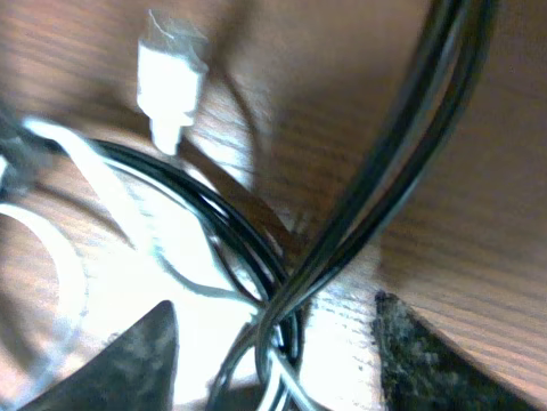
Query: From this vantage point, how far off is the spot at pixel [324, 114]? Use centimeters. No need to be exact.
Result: 10 cm
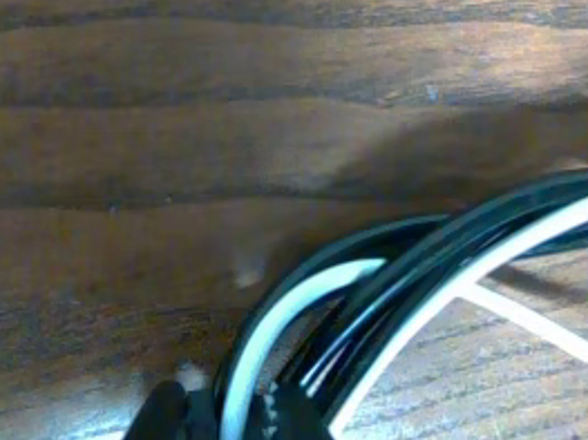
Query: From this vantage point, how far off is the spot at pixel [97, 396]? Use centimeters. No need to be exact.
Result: 11 cm
